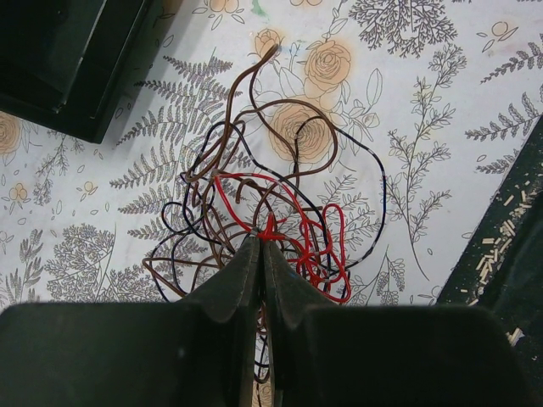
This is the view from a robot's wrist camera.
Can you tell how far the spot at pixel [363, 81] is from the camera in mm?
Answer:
191 mm
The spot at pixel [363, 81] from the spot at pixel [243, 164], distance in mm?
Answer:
87 mm
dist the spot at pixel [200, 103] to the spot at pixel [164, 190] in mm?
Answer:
64 mm
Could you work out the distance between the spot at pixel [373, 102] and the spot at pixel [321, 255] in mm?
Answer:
96 mm
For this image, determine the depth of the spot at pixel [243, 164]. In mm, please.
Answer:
213 mm
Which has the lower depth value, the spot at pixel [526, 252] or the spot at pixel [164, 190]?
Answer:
the spot at pixel [526, 252]
